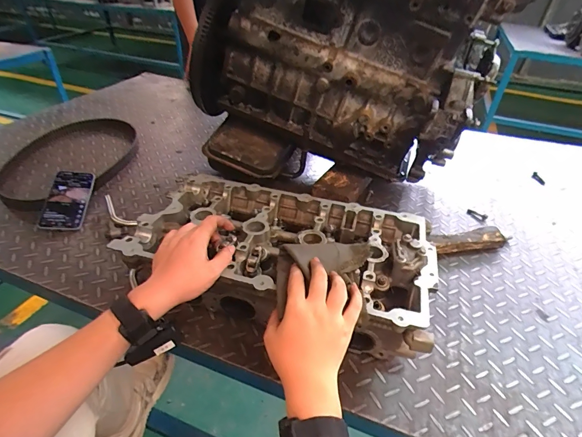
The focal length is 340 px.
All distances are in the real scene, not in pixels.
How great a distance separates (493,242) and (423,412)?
37.6 cm

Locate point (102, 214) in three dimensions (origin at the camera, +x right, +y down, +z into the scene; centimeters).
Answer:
(-39.3, -0.8, 71.9)

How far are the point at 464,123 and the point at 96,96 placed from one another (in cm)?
109.3

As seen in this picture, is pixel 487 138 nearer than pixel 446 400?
No

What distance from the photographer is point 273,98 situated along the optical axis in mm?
746

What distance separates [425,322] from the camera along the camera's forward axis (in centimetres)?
41.2

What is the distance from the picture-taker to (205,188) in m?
0.630

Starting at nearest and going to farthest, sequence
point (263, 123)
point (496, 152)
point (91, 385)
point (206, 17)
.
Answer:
point (91, 385) → point (206, 17) → point (263, 123) → point (496, 152)

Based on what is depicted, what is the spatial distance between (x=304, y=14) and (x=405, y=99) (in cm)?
24.9

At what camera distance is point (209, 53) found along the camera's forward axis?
0.680 metres

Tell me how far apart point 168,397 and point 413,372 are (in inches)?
31.93

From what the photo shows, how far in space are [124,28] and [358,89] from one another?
2.357m

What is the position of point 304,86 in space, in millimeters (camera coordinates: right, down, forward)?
(28, -272, 710)

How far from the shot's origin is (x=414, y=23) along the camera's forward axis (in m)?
0.589

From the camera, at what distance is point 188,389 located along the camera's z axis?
1.064 metres

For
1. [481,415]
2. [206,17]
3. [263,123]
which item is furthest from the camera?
[263,123]

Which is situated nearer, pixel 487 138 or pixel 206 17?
pixel 206 17

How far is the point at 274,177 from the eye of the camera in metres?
0.818

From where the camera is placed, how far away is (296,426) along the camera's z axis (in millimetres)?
325

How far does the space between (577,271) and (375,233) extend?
43.3 centimetres

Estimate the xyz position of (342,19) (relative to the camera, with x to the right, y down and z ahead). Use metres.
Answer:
(0.090, -0.348, 0.604)

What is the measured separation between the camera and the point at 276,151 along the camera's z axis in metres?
0.799
